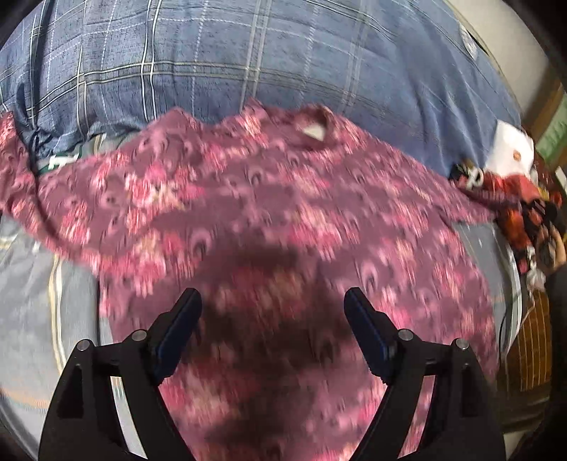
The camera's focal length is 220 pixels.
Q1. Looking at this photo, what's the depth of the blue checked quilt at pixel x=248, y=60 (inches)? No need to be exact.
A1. 9 inches

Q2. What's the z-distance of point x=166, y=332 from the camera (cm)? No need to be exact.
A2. 7 centimeters

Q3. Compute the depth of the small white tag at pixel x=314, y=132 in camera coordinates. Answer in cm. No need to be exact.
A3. 27 centimeters

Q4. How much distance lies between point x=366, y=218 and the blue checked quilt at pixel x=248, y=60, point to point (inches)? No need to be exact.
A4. 10 inches

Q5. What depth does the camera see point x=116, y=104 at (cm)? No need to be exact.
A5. 20 centimeters

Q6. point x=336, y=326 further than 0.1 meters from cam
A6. Yep

